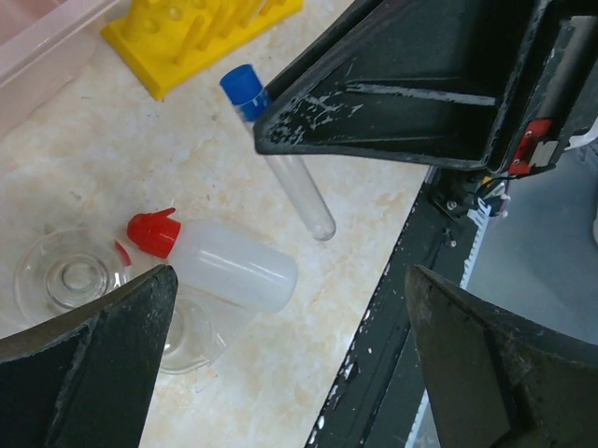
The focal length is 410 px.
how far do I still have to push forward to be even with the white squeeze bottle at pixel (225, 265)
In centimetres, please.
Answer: 11.3 centimetres
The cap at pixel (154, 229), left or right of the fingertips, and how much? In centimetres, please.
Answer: 10.8 centimetres left
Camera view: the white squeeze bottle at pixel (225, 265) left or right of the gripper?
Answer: left
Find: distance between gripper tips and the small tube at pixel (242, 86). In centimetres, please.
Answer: 6.8 centimetres
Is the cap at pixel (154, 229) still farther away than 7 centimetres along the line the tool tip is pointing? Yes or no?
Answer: yes
